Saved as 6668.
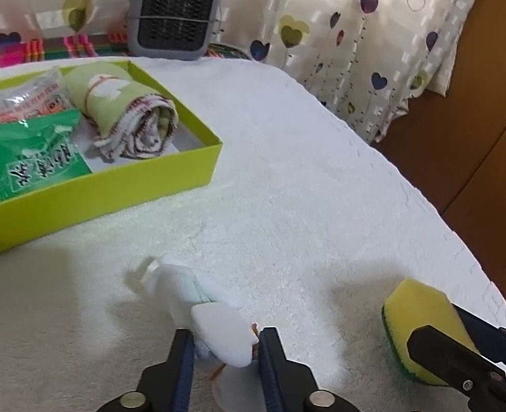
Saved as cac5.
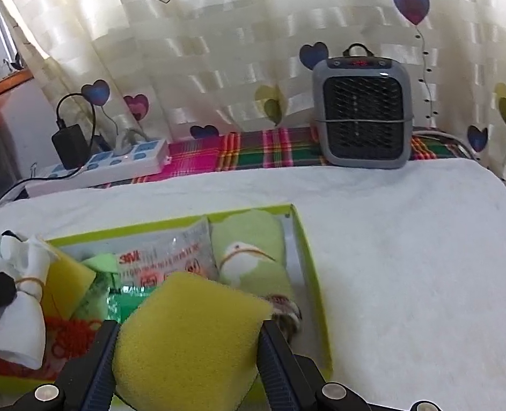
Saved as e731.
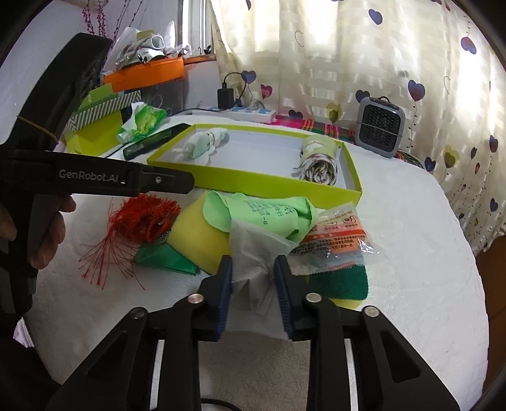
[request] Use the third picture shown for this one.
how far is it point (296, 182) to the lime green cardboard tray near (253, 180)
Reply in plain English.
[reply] Point (296, 182) and the lime green cardboard tray near (253, 180) sit about 2 in from each other.
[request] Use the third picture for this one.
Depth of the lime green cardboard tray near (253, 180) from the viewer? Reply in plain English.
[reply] The distance between the lens and the lime green cardboard tray near (253, 180) is 8 in.
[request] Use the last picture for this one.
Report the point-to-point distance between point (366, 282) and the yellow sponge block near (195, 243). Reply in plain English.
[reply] As the crow flies, point (366, 282) to the yellow sponge block near (195, 243) is 5 in.
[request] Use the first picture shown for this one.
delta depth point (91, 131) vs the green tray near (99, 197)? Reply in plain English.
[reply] Depth-wise, point (91, 131) exceeds the green tray near (99, 197) by 2 in.
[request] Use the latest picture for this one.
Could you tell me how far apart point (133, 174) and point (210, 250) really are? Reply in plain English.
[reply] Point (210, 250) lies at a distance from point (133, 174) of about 3 in.
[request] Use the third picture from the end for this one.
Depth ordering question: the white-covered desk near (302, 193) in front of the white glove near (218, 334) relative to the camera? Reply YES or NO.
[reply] NO
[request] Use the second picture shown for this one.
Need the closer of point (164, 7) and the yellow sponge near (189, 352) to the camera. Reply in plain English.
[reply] Checking point (164, 7) against the yellow sponge near (189, 352), the one with less depth is the yellow sponge near (189, 352).
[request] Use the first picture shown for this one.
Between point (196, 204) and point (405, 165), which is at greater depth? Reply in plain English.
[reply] Measured from the camera, the farther of point (196, 204) and point (405, 165) is point (405, 165).
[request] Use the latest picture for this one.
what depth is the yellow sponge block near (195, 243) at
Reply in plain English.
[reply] The distance from the camera to the yellow sponge block near (195, 243) is 5 in.
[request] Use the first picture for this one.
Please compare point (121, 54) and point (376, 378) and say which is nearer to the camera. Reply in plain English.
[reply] Comparing how far point (121, 54) and point (376, 378) are from the camera, the nearer is point (376, 378).
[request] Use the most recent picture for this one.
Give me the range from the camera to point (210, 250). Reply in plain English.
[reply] Measured from the camera, point (210, 250) is 5 in away.
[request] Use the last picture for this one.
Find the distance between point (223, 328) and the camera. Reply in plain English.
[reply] The depth of point (223, 328) is 3 in.
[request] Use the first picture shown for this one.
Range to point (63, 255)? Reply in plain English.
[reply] The z-distance from the camera to point (63, 255) is 6 in.
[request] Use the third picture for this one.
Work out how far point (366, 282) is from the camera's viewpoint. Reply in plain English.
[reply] The camera sees point (366, 282) at a depth of 5 in.
